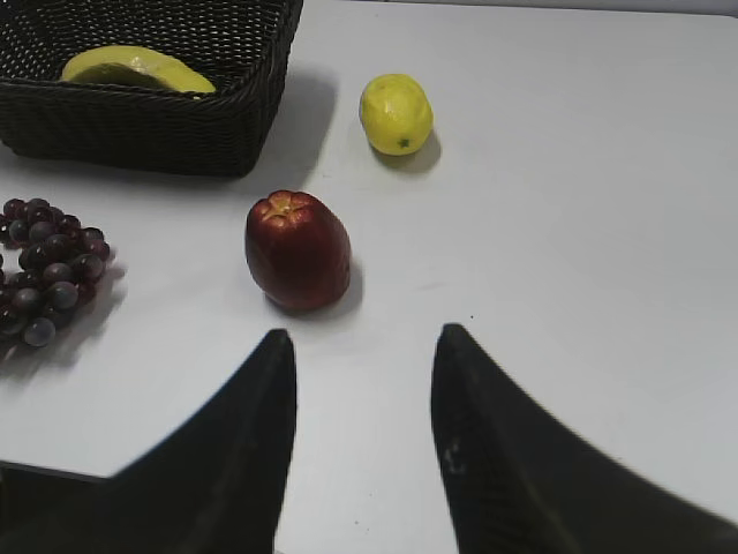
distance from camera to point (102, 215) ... 513 millimeters
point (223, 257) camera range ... 466 millimeters
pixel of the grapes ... (49, 272)
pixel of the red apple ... (299, 249)
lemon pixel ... (397, 112)
